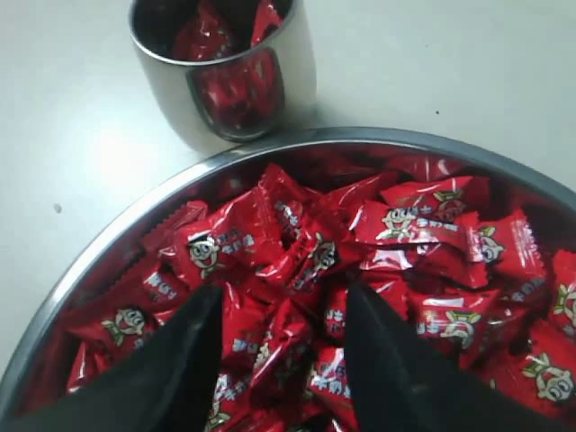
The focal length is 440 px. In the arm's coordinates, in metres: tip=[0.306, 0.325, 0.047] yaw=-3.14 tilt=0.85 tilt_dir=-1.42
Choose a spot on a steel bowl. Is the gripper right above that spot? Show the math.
Steel bowl: at (39, 368)
Going straight down, the gripper lands at: (296, 333)
Gap right in the image ≈ -0.092 m
Gap up in the image ≈ -0.009 m
Image right, in the arm's axes = (cos(yaw), sin(yaw)) = (cos(-3.14), sin(-3.14)) = (-1.000, -0.002)
Image up, in the arm's axes = (-sin(yaw), cos(yaw)) = (0.002, -1.000)
Move = gap right * image right + gap up * image up = -0.092 * (-1.000, -0.002) + (-0.009) * (0.002, -1.000) = (0.092, 0.009) m
Goal = tip + move = (0.306, 0.325) + (0.092, 0.009) = (0.398, 0.334) m
Length of the move = sqrt(0.092^2 + 0.009^2) = 0.092 m
Lined up (within 0.02 m)? 0.092 >= 0.02, so no
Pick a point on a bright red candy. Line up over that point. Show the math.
Bright red candy: at (443, 200)
Going straight down, the gripper lands at: (296, 333)
Gap right in the image ≈ 0.055 m
Gap up in the image ≈ 0.050 m
Image right, in the arm's axes = (cos(yaw), sin(yaw)) = (cos(-3.14), sin(-3.14)) = (-1.000, -0.002)
Image up, in the arm's axes = (-sin(yaw), cos(yaw)) = (0.002, -1.000)
Move = gap right * image right + gap up * image up = 0.055 * (-1.000, -0.002) + 0.050 * (0.002, -1.000) = (-0.055, -0.050) m
Goal = tip + move = (0.306, 0.325) + (-0.055, -0.050) = (0.251, 0.275) m
Length of the move = sqrt((-0.055)^2 + (-0.050)^2) = 0.074 m
Lined up already (within 0.02 m)? 0.074 >= 0.02, so no
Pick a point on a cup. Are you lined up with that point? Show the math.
Cup: at (247, 94)
Going straight down, the gripper lands at: (296, 333)
Gap right in the image ≈ -0.017 m
Gap up in the image ≈ 0.087 m
Image right, in the arm's axes = (cos(yaw), sin(yaw)) = (cos(-3.14), sin(-3.14)) = (-1.000, -0.002)
Image up, in the arm's axes = (-sin(yaw), cos(yaw)) = (0.002, -1.000)
Move = gap right * image right + gap up * image up = -0.017 * (-1.000, -0.002) + 0.087 * (0.002, -1.000) = (0.017, -0.087) m
Goal = tip + move = (0.306, 0.325) + (0.017, -0.087) = (0.323, 0.238) m
Length of the move = sqrt(0.017^2 + (-0.087)^2) = 0.089 m
Lined up (within 0.02 m)? 0.089 >= 0.02, so no
